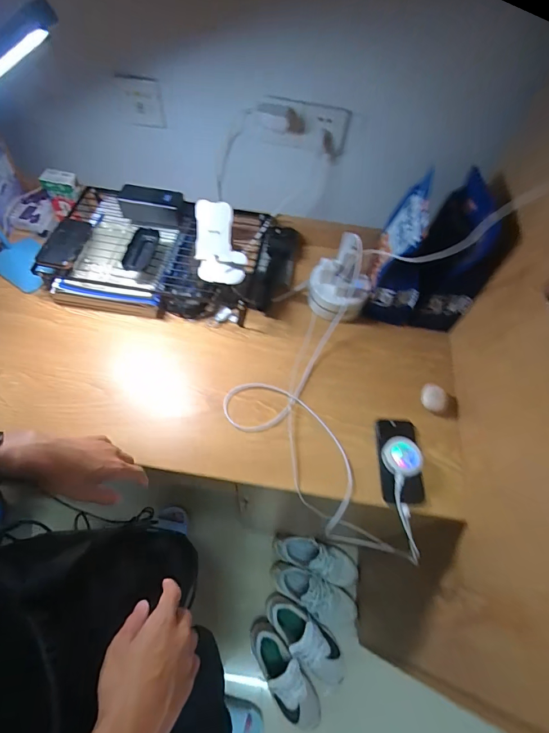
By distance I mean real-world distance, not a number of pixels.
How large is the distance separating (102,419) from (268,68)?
62.3 centimetres

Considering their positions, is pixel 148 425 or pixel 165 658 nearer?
pixel 165 658

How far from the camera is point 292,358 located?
2.326 ft

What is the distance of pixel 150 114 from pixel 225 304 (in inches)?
16.01

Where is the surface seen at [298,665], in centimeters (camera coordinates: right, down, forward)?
(6.4, 78.0, 97.2)

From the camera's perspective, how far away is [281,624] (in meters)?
1.03

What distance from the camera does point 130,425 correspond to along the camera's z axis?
0.65 meters

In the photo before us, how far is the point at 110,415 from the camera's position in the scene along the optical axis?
655 millimetres

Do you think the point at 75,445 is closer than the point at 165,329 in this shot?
Yes

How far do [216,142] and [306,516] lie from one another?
40.66 inches

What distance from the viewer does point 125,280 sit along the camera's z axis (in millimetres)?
708

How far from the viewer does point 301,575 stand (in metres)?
1.11

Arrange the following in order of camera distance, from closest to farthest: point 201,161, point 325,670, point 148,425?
point 148,425, point 201,161, point 325,670

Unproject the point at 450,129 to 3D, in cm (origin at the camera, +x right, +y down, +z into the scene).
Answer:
(36.7, -49.3, 77.5)

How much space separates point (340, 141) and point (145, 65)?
0.37 m

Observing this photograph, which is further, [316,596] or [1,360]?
[316,596]

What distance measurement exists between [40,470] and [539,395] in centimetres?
67.0

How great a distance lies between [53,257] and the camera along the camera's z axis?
70.6 centimetres

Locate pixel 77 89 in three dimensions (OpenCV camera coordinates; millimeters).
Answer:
(-407, -571, 769)

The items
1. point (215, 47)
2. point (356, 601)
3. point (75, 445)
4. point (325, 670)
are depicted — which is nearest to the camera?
point (75, 445)

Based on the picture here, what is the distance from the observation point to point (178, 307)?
0.74m

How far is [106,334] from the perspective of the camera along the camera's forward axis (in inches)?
29.12

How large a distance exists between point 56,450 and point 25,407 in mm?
309
